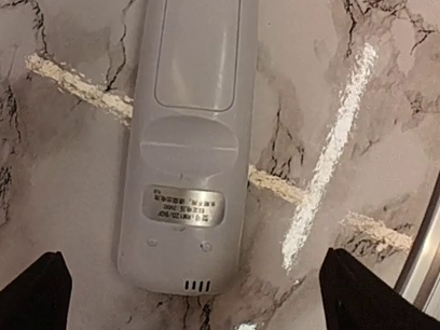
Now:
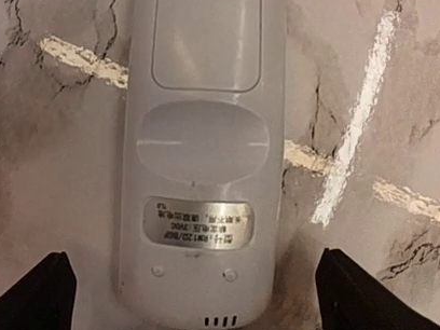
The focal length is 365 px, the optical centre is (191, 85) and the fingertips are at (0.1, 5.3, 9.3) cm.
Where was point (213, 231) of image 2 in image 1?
[194, 212]
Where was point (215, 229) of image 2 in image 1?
[196, 210]
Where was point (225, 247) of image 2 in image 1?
[203, 224]
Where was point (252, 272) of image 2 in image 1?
[223, 245]
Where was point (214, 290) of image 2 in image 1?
[193, 258]
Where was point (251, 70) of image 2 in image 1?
[227, 96]
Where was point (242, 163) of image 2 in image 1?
[217, 162]
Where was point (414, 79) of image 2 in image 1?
[358, 108]
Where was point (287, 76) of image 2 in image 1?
[254, 101]
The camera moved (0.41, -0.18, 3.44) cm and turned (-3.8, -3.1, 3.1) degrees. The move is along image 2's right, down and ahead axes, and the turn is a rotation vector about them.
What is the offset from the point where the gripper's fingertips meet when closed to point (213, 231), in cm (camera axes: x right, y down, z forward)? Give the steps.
Same point in image 1: (194, 212)
Lens distortion: small
With the camera's turn undone = (194, 212) rotated by (3.8, 3.1, -3.1) degrees = (220, 185)
Shift in y = 185 − 231 = -46 px
Pixels from centre = 185 − 85 = 100 px
Depth = (focal length × move down − pixels from centre × move ahead) / shift = (365 × (-0.18) − 100 × 3.44) / (-46) = (-65.7 − 344) / (-46) = -409.7 / (-46) = 8.9 cm
Right of the camera ≈ 0.6 cm
Down from the camera ≈ 3.8 cm
Offset = (right, down, depth) − fingertips = (0.6, 3.8, 8.9) − (0.1, 5.3, 9.3) = (0.5, -1.5, -0.4) cm
If I closed now, would that point be between the fingertips? maybe
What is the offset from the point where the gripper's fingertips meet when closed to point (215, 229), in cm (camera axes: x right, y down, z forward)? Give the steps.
Same point in image 1: (196, 210)
Lens distortion: small
With the camera's turn undone = (196, 210) rotated by (3.8, 3.1, -3.1) degrees = (221, 183)
Shift in y = 183 − 229 = -46 px
Pixels from centre = 183 − 85 = 98 px
Depth = (focal length × move down − pixels from centre × move ahead) / shift = (365 × (-0.18) − 98 × 3.44) / (-46) = (-65.7 − 337.12) / (-46) = -402.82 / (-46) = 8.8 cm
Right of the camera ≈ 0.6 cm
Down from the camera ≈ 3.7 cm
Offset = (right, down, depth) − fingertips = (0.6, 3.7, 8.8) − (0.1, 5.3, 9.3) = (0.5, -1.6, -0.5) cm
If I closed now, would that point be between the fingertips? maybe
